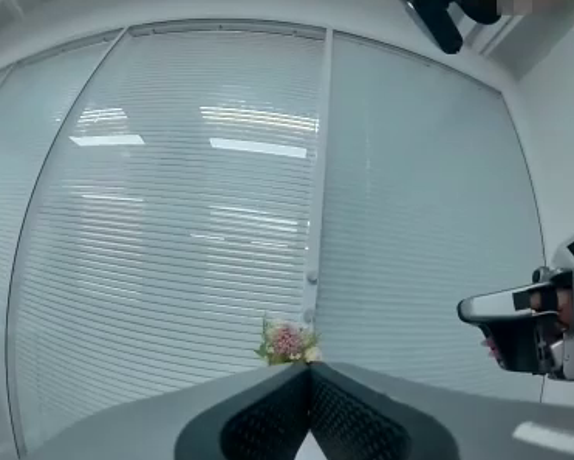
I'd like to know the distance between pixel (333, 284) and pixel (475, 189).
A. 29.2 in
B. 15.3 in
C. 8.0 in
A
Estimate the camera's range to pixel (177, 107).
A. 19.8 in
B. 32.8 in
B
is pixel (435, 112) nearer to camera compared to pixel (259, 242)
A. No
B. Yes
A
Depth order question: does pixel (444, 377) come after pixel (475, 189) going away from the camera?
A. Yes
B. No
B
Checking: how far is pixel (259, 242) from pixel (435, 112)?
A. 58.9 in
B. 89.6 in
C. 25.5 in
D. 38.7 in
D
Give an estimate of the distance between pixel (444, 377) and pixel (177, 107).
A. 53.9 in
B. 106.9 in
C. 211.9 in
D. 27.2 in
A
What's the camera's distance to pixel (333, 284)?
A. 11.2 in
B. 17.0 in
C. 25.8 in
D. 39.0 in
C
